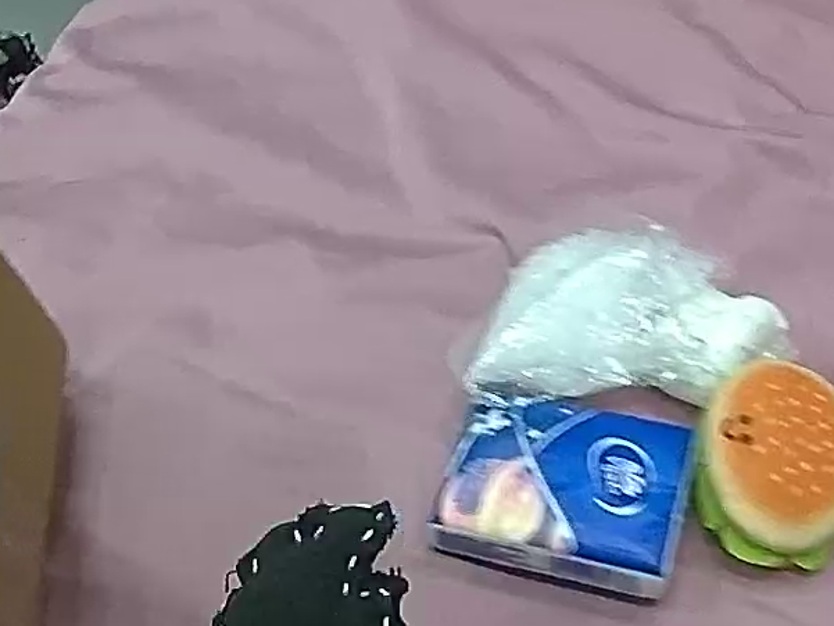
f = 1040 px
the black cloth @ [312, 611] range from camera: 14.1 cm
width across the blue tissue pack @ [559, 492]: 7.2 cm
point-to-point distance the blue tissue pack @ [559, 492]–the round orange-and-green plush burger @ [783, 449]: 6.8 cm
